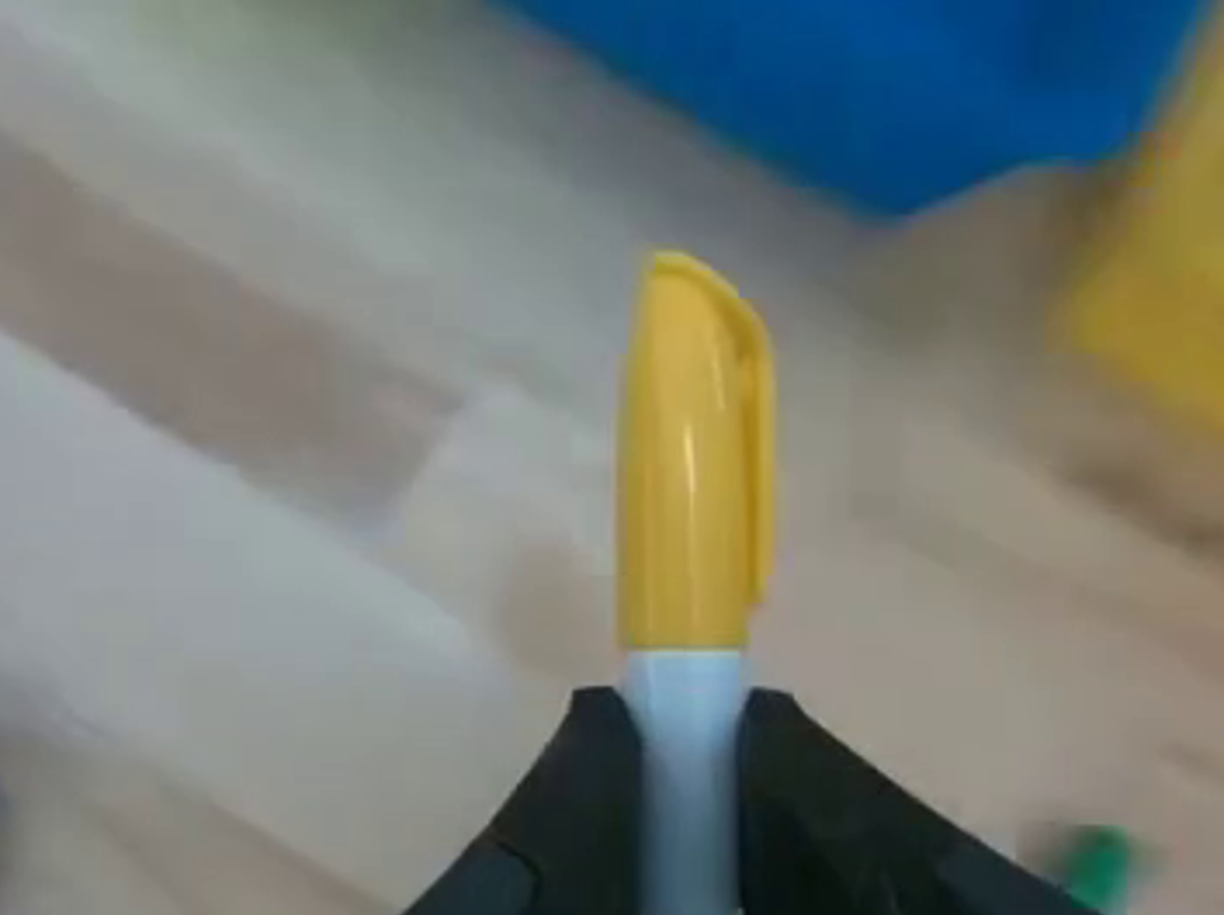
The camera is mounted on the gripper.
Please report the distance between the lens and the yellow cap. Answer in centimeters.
10.7
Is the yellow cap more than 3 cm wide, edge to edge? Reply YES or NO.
NO.
